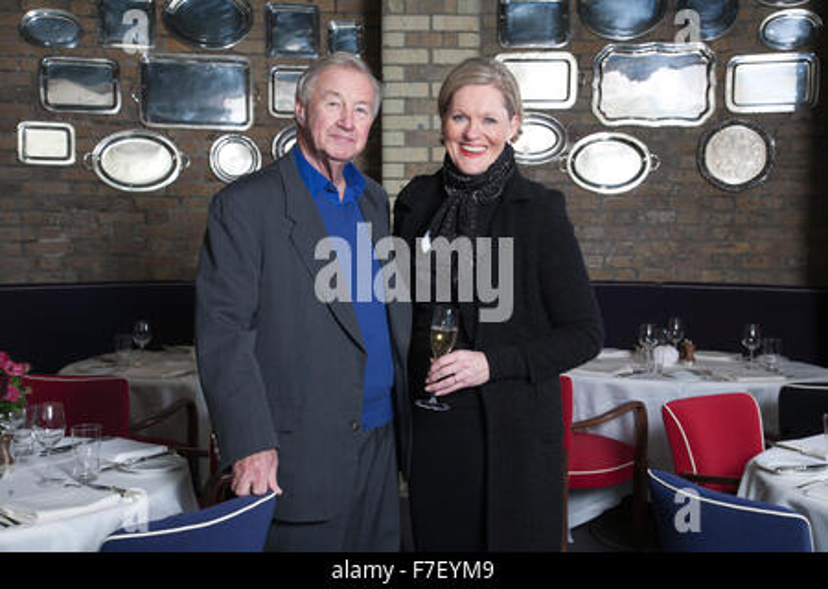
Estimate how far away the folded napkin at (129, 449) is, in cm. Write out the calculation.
Edges: (100, 451), (167, 449)
True size ≈ 18.5 cm
Size in pixels = √((167 − 100)² + (451 − 449)²) = 67 px
Focal length ≈ 740 px
Depth = focal length × true size ÷ size in pixels = 740 × 18.5 ÷ 67 = 204.3 cm
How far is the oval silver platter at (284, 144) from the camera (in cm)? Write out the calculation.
Edges: (296, 129), (271, 153)
True size ≈ 21.8 cm
Size in pixels = √((296 − 271)² + (153 − 129)²) = 35 px
Depth = focal length × true size ÷ size in pixels = 740 × 21.8 ÷ 35 = 460.9 cm
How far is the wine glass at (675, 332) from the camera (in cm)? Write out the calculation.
Edges: (676, 316), (677, 349)
True size ≈ 16.9 cm
Size in pixels = √((677 − 676)² + (349 − 316)²) = 33 px
Depth = focal length × true size ÷ size in pixels = 740 × 16.9 ÷ 33 = 379.0 cm
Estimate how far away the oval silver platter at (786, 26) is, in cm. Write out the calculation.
Edges: (759, 30), (821, 26)
True size ≈ 38.2 cm
Size in pixels = √((821 − 759)² + (30 − 26)²) = 62 px
Depth = focal length × true size ÷ size in pixels = 740 × 38.2 ÷ 62 = 455.9 cm
